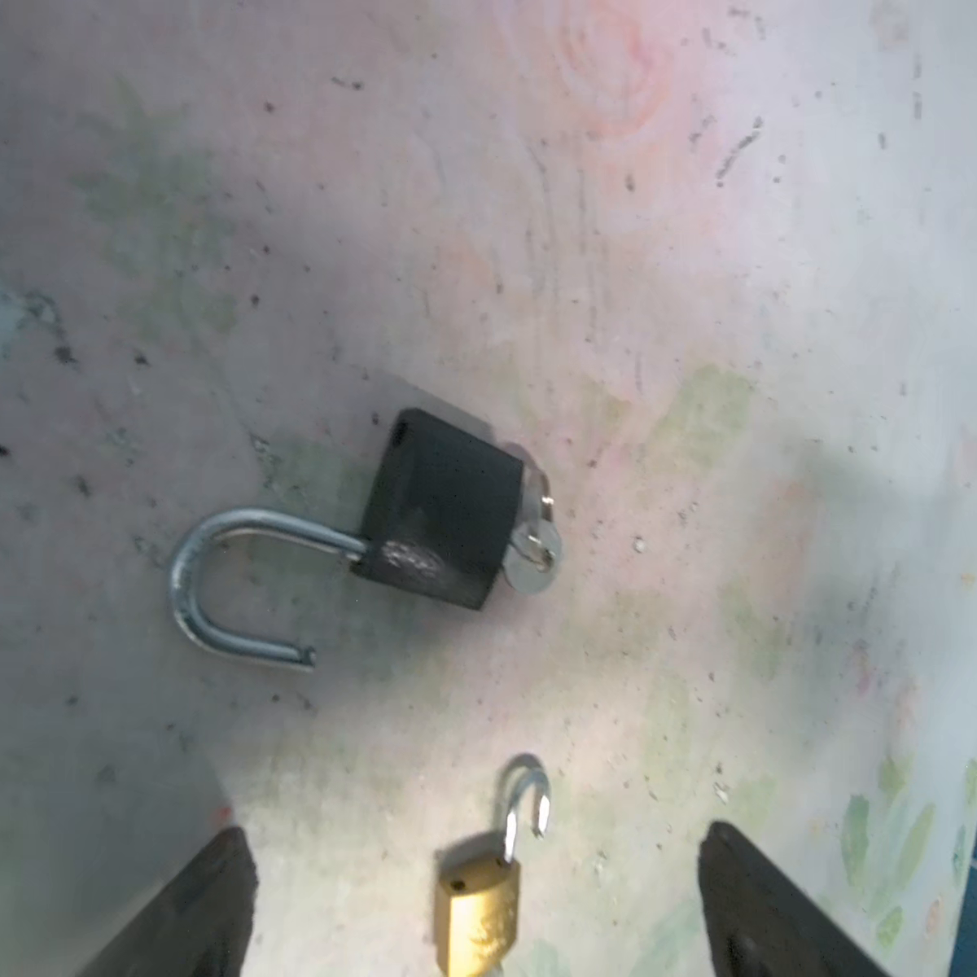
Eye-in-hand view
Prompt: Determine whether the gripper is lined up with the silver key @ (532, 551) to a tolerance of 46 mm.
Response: Yes.

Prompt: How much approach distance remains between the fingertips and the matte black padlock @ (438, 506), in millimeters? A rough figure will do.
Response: 36 mm.

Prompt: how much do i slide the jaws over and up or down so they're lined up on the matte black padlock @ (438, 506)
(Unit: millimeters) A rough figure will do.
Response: 5 mm to the left, then 44 mm up.

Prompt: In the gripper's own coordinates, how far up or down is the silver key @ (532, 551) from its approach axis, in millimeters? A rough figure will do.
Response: 24 mm up.

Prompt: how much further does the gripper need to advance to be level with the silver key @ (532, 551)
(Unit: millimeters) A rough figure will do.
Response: 56 mm.

